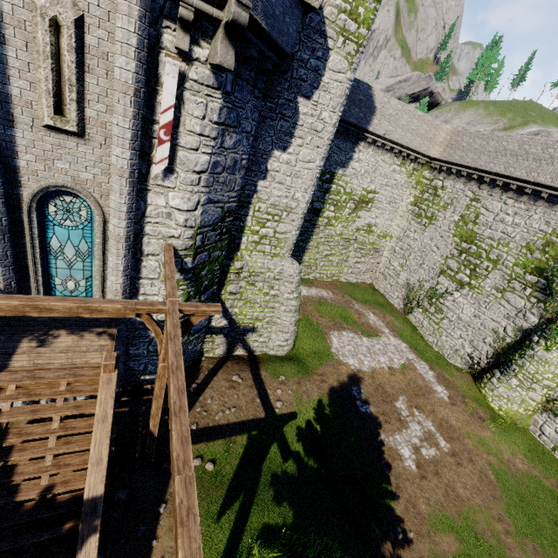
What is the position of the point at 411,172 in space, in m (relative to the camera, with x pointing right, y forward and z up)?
(12.14, 25.64, 9.82)

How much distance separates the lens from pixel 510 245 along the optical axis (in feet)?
64.2

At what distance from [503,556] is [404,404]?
22.4 ft

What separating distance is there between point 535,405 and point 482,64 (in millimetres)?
81349

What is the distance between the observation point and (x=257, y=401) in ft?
44.0

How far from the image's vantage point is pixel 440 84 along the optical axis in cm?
5659

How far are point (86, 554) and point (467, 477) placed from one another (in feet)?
53.7

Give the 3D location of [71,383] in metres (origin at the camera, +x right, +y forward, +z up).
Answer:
(-5.38, 7.25, -2.71)

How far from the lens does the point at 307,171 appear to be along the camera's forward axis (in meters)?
13.4

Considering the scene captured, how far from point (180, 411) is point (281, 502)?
27.0ft

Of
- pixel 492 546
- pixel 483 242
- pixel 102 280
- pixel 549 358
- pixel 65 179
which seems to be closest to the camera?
pixel 65 179

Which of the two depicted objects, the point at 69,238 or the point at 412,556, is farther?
the point at 412,556

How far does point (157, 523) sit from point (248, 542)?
2792mm

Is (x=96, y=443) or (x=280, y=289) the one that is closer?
(x=96, y=443)

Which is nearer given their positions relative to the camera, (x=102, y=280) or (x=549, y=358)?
(x=102, y=280)

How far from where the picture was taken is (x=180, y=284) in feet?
34.7

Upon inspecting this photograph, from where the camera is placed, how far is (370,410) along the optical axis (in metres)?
15.7

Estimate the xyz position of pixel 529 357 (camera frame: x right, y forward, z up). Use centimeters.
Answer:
(1557, 1733, -490)

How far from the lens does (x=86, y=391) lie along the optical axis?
7.17 metres

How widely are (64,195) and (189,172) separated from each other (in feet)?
11.5

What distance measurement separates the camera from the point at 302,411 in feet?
46.4

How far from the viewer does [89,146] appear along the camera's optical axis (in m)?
7.35

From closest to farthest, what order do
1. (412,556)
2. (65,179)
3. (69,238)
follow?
(65,179), (69,238), (412,556)
